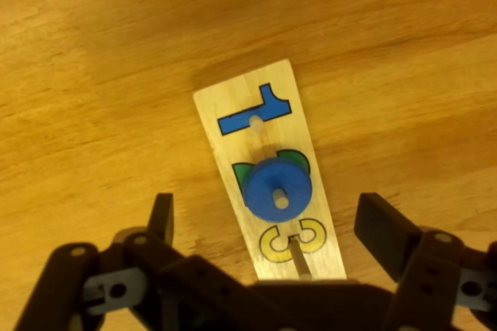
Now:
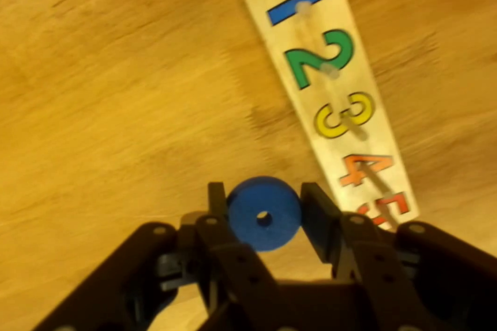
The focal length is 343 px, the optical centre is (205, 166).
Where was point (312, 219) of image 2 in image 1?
on the gripper
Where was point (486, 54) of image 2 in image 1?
[449, 223]
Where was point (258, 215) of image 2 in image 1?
out of view
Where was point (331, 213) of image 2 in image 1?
on the gripper
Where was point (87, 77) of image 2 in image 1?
[17, 184]
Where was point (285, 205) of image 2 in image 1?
out of view
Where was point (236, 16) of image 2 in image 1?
[188, 148]
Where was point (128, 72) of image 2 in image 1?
[64, 185]
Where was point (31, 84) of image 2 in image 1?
out of view
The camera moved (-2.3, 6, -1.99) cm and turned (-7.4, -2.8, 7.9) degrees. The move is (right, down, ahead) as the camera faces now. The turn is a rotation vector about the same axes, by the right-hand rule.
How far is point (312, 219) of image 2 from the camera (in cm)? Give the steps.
Same point in image 1: it moves with the camera, so can't triangulate
Depth by eye: about 15.4 cm
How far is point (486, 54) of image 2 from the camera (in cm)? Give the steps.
Same point in image 1: (449, 223)
Lens distortion: small
Without the rotation = (449, 223) rotated by (7.4, 2.8, -7.9) degrees = (476, 143)
Disparity in y = 143 - 54 = 89 px
Pixels from centre = 143 - 166 = -23 px
Depth = (focal length * move down - pixels from centre * move ahead) / disparity = (343 * 6 - (-23) * (-1.99)) / 89 = (2058 - 45.77) / 89 = 2012.23 / 89 = 22.6 cm
